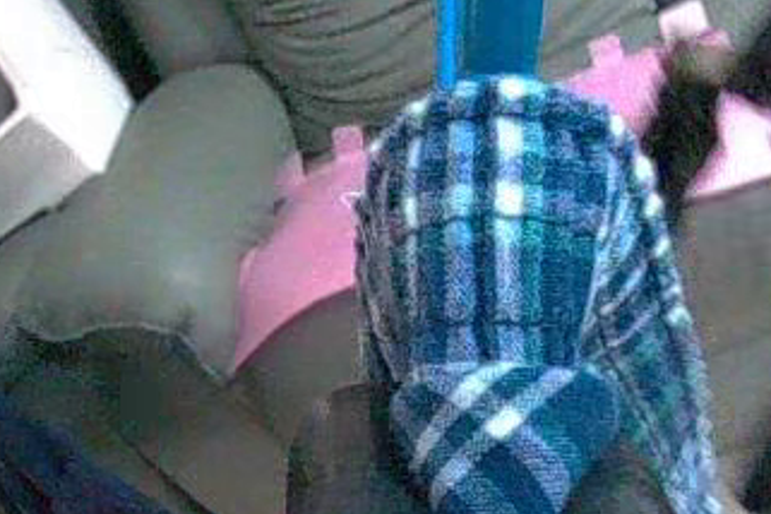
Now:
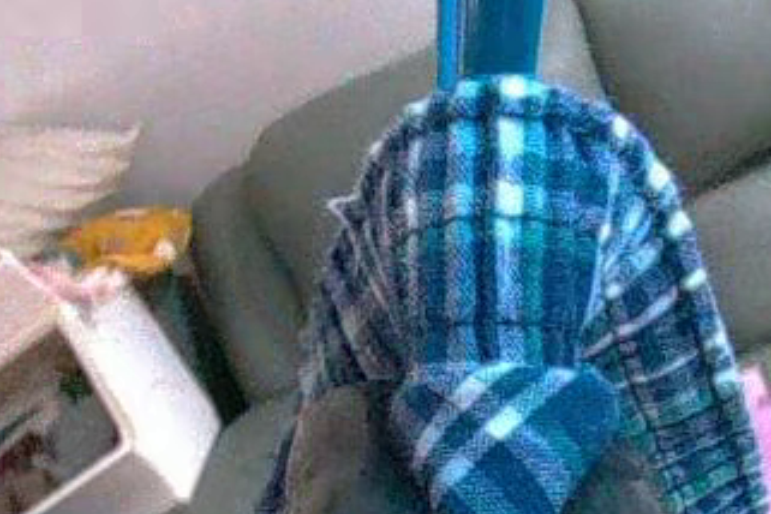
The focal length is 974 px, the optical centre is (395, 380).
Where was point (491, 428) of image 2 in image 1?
moved
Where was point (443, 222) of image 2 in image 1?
moved
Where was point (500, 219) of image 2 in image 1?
moved
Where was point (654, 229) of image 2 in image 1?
on the gripper
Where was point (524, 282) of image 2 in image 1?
moved
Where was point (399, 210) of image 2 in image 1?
on the gripper
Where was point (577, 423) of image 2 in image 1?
on the gripper
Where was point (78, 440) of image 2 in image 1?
out of view
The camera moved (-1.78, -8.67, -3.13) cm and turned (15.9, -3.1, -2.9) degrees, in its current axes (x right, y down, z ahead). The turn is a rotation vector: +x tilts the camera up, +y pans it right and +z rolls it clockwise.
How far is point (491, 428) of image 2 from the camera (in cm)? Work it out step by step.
Match in image 1: it moved, so can't triangulate
Estimated depth ≈ 6.9 cm
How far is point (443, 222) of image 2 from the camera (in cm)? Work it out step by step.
Match in image 1: it moved, so can't triangulate
Estimated depth ≈ 8.1 cm
